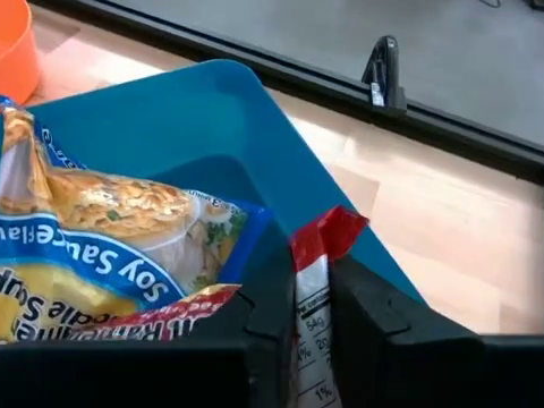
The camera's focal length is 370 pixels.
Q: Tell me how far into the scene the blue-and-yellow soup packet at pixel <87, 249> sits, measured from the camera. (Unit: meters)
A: 0.138 m
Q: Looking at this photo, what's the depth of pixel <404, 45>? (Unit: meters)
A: 1.875 m
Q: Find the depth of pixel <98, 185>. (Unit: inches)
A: 5.9 in
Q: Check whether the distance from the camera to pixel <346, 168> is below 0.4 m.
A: yes
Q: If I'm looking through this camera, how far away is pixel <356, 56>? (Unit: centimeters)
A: 179.1 cm
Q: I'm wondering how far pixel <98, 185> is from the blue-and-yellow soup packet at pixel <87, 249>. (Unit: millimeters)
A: 28 mm
